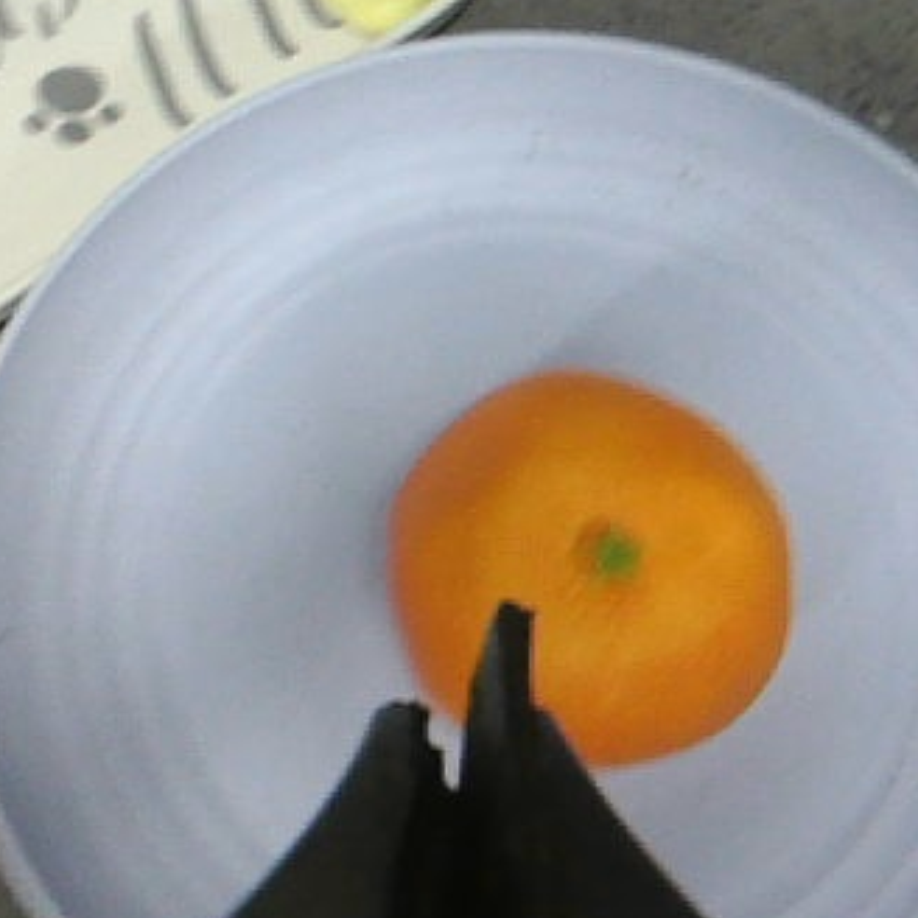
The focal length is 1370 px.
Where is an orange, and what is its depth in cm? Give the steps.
Location: (583, 499)
Edges: (396, 500), (786, 632)
Apparent size = √((786 - 396)² + (632 - 500)²) = 412 px
Physical size ≈ 7.2 cm
Distance from the camera = focal length × physical size / apparent size = 1370 × 7.2 / 412 = 23.9 cm
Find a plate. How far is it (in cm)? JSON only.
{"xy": [440, 219], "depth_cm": 29.4}
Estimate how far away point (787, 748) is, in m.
0.273
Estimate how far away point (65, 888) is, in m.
0.248
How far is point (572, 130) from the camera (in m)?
0.290
